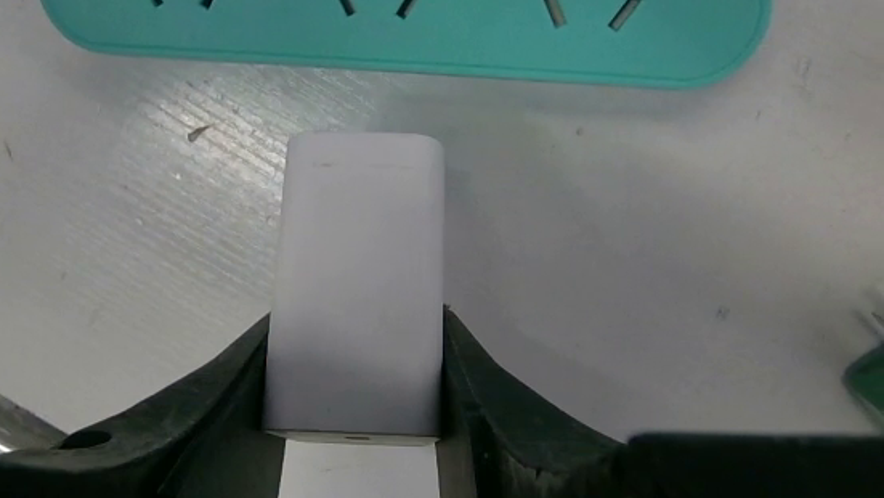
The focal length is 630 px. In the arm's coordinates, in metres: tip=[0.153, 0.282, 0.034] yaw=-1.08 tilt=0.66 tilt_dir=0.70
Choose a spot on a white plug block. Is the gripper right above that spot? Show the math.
White plug block: pixel (355, 342)
Where the gripper would land: (360, 326)
Gap right in the image ≈ 0.005 m
Gap up in the image ≈ 0.007 m (as if seen from straight overhead; perspective puts the point's pixel below the landing spot)
Image right, in the arm's axes = (cos(yaw), sin(yaw)) = (cos(-1.08), sin(-1.08)) = (0.471, -0.882)
Image up, in the arm's axes = (-sin(yaw), cos(yaw)) = (0.882, 0.471)
Move = gap right × image right + gap up × image up = 0.005 × (0.471, -0.882) + 0.007 × (0.882, 0.471) = (0.009, -0.001) m
Goal = tip + move = (0.153, 0.282) + (0.009, -0.001) = (0.162, 0.281) m
Distance to move = √(0.009² + (-0.001)²) = 0.009 m
Lined up (within 0.02 m)? 0.009 < 0.02, so yes
